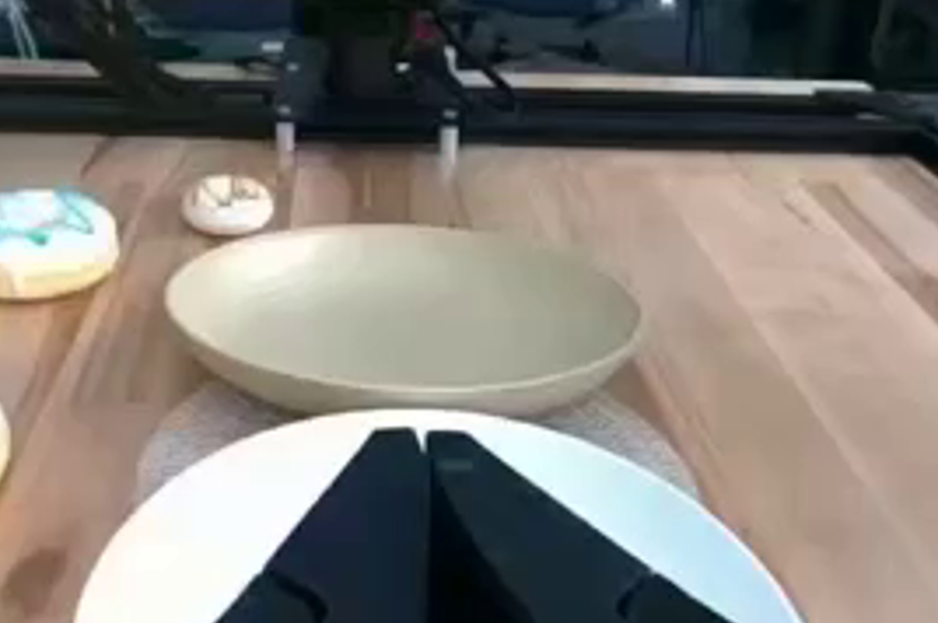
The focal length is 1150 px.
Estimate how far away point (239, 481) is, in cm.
35.3
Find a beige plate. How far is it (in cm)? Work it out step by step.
Pixel: (348, 316)
Edges: (172, 315), (638, 323)
Span in pixels = sqrt((638 - 172)**2 + (323 - 315)**2) = 466 px
True span ~ 18.7 cm
Distance = focal length * true span / span in pixels = 1150 * 18.7 / 466 = 46.1 cm
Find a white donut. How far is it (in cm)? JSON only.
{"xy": [29, 243], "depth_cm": 53.0}
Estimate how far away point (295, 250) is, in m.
0.540
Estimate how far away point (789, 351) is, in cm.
50.6
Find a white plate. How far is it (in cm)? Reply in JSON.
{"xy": [201, 537], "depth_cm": 33.8}
